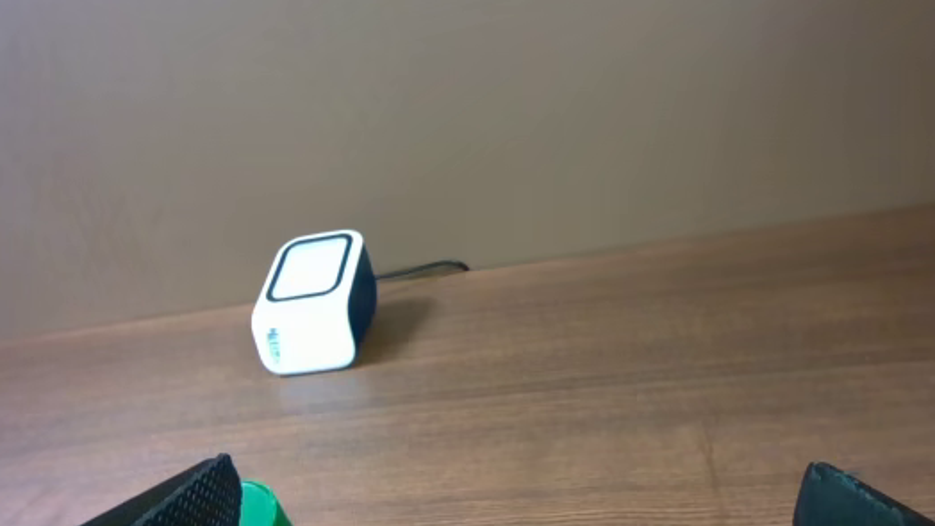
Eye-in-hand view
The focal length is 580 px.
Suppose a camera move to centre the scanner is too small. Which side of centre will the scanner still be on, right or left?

left

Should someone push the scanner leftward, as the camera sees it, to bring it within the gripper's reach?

no

